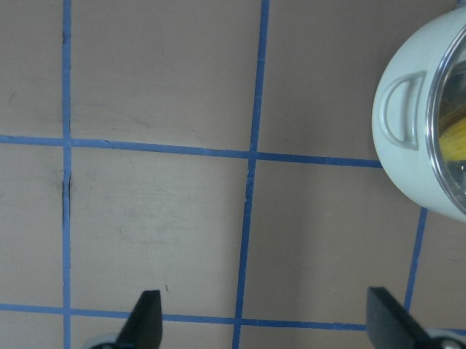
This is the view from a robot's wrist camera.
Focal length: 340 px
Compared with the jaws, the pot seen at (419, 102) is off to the right.
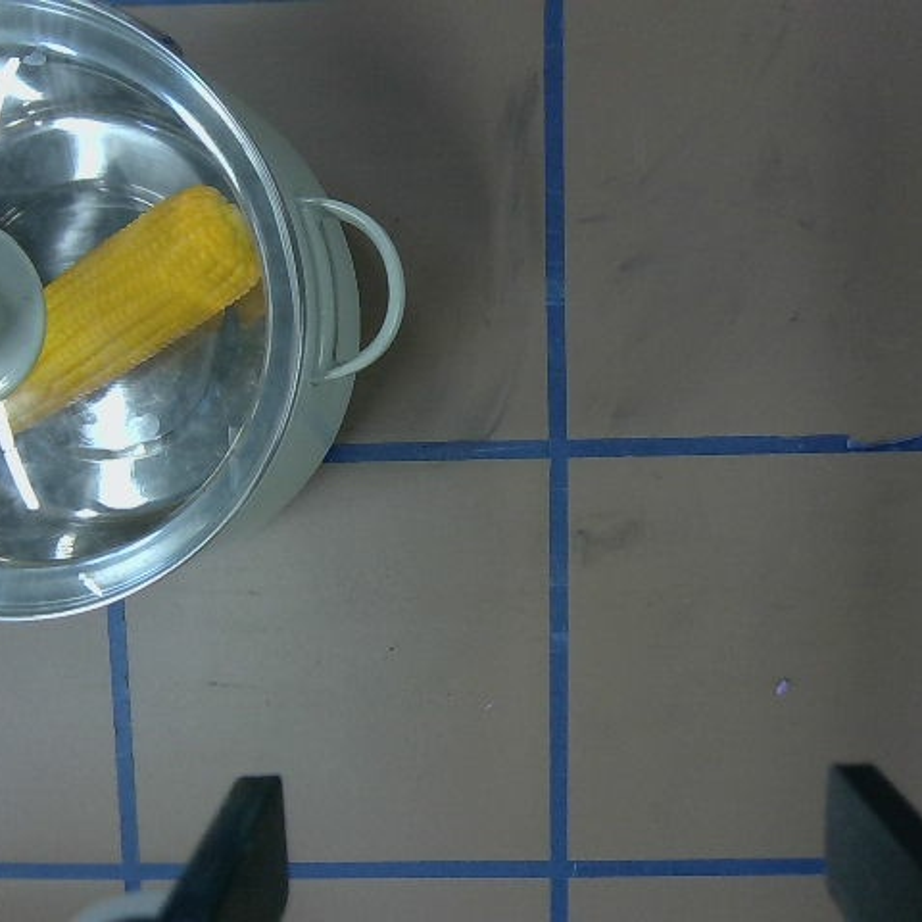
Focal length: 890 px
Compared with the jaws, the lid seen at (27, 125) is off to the left.
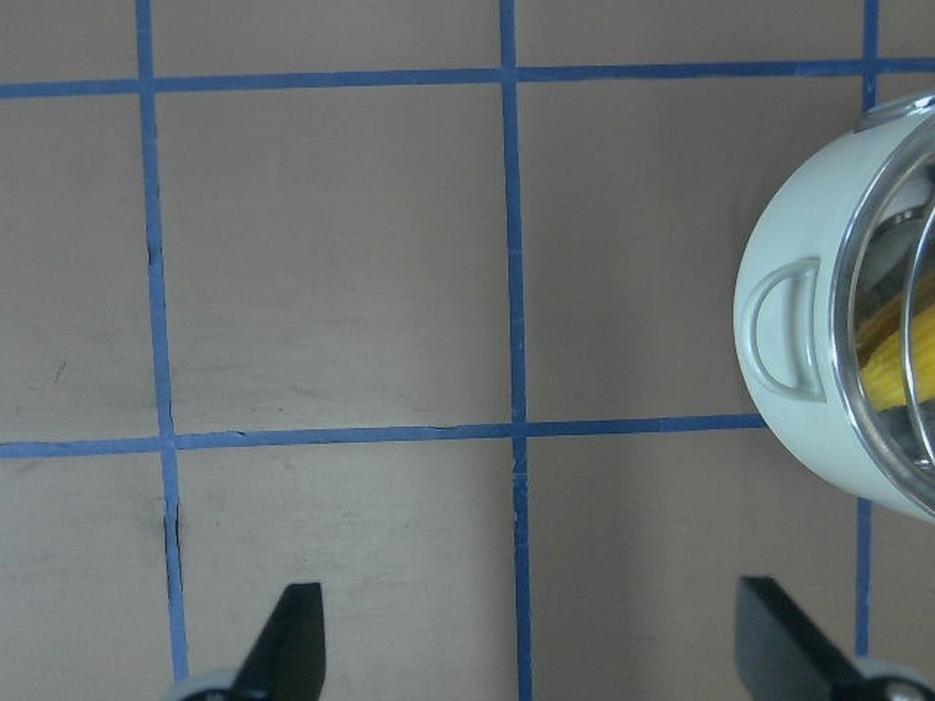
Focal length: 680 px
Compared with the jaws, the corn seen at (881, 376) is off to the right.
